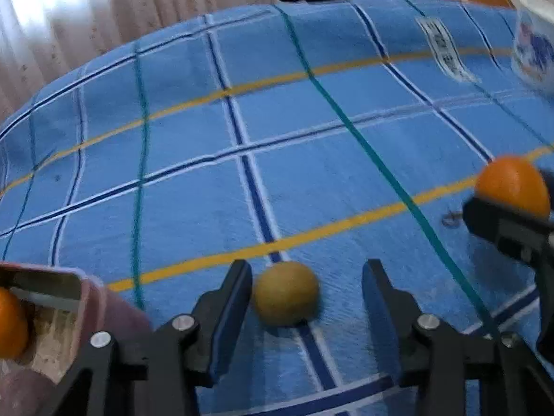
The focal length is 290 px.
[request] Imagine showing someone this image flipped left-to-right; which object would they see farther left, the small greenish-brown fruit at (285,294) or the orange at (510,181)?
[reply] The orange
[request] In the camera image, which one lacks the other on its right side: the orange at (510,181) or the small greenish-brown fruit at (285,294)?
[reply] The orange
